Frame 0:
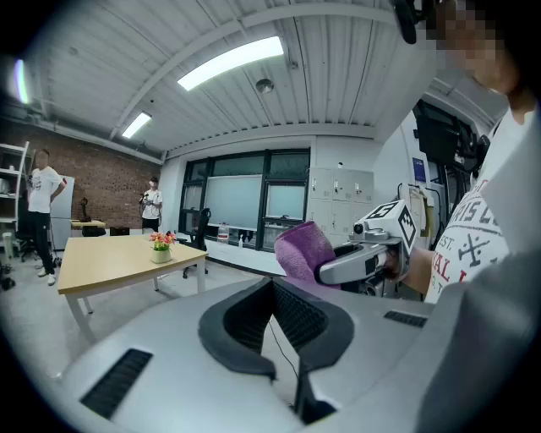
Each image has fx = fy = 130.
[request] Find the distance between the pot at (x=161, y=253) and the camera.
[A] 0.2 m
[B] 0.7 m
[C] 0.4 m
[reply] B
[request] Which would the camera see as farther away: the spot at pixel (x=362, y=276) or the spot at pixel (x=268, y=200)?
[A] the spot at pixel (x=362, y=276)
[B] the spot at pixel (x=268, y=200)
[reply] B
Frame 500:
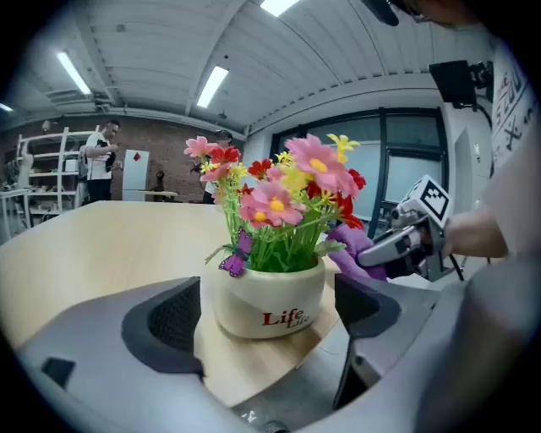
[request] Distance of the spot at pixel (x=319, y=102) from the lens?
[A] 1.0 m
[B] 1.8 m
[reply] B
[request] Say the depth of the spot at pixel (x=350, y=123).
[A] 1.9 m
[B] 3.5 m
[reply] A
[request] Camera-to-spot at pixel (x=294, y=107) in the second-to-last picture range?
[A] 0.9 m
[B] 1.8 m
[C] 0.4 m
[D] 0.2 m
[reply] B
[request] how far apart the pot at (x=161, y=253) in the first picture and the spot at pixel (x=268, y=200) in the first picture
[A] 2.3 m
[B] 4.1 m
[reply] A
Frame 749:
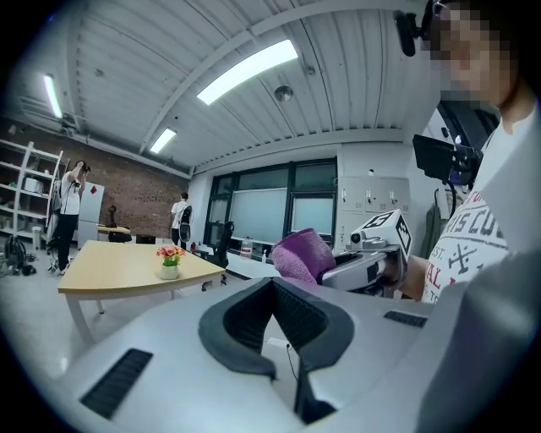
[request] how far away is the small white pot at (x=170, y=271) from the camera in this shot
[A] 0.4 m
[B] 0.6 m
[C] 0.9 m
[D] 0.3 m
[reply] B
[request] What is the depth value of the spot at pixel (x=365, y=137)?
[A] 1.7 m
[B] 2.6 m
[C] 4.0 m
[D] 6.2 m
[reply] A
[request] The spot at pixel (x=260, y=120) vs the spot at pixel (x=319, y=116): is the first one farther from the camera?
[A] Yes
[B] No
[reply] A
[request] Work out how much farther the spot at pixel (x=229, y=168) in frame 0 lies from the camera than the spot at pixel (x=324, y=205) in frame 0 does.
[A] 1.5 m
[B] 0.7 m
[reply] A
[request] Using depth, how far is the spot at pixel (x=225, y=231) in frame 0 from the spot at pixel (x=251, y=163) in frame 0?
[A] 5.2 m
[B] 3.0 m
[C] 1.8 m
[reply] C
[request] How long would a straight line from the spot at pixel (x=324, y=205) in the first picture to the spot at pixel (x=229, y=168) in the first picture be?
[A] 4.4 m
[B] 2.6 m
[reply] B
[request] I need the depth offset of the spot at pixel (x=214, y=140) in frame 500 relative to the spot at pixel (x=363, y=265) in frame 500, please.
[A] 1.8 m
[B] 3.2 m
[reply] B
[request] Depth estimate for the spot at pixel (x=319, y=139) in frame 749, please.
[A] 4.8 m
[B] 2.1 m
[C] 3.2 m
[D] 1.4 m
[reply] B
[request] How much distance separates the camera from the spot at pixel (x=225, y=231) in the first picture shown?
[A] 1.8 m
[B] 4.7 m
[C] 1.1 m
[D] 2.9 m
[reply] D
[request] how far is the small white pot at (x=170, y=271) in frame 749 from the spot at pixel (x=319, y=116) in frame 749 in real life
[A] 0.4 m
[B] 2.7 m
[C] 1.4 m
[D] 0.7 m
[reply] B
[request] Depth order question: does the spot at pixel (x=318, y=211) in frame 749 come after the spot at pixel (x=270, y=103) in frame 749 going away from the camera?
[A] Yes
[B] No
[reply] A
